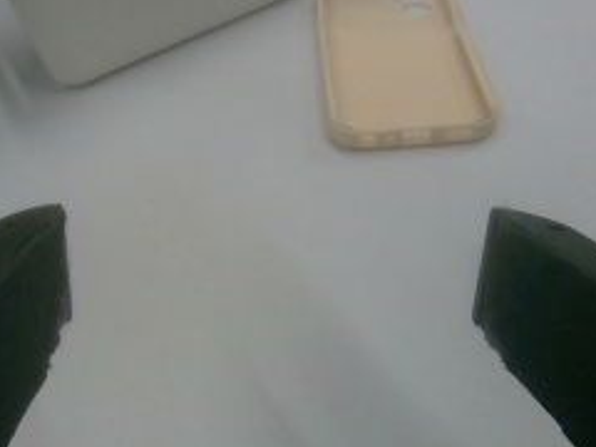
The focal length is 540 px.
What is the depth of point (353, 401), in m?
0.19
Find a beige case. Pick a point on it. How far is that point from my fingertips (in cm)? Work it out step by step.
Where the fingertips would meet: at (265, 230), depth ≈ 11.2 cm
Beige case: at (408, 90), depth ≈ 29.6 cm
Ahead = object depth − fingertip depth = 29.6 − 11.2 = 18.4 cm
Right of the fingertips ≈ 9.3 cm
Down from the fingertips ≈ -6.6 cm
Straight-line distance = √(ahead² + right² + down²) = √(18.4² + 9.3² + (-6.6)²) = 21.6 cm
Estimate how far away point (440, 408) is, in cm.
18.3
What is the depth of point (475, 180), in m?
0.25
